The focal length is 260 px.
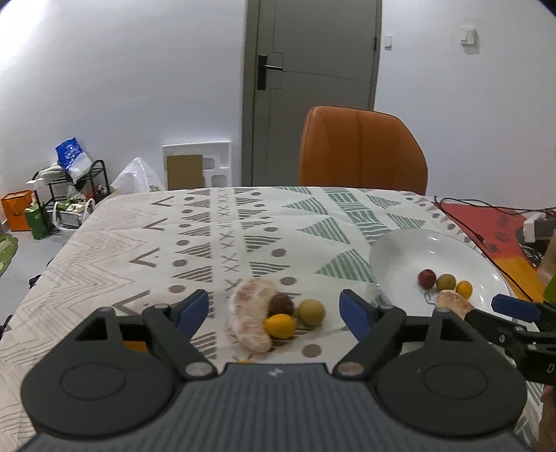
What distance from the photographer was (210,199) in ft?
1.52

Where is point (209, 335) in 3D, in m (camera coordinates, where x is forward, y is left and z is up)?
(0.228, 0.063, -0.099)

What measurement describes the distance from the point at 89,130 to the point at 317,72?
160.8cm

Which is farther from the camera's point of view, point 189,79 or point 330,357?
point 189,79

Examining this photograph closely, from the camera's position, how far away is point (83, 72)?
112.5 cm

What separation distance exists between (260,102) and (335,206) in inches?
51.60

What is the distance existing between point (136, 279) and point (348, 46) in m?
1.79

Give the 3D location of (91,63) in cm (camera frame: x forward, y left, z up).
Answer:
(111.2, 123.0, 112.5)

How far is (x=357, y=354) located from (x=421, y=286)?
0.907 feet

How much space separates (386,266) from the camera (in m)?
0.29

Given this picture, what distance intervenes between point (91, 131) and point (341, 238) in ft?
6.08

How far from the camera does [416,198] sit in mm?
520

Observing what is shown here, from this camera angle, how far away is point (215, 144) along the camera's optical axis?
1.58 metres

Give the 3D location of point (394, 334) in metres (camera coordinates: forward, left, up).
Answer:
(0.076, -0.040, -0.035)

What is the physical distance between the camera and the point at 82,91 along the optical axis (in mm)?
1201

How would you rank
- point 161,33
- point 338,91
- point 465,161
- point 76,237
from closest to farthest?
point 76,237 → point 465,161 → point 161,33 → point 338,91

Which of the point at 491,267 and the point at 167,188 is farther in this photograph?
the point at 167,188

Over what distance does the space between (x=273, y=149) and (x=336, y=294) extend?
1526 mm

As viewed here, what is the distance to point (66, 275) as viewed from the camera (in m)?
0.26

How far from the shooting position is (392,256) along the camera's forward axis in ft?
1.02

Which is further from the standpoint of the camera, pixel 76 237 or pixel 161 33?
pixel 161 33

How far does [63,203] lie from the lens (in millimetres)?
1293

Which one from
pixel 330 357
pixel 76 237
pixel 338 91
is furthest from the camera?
pixel 338 91
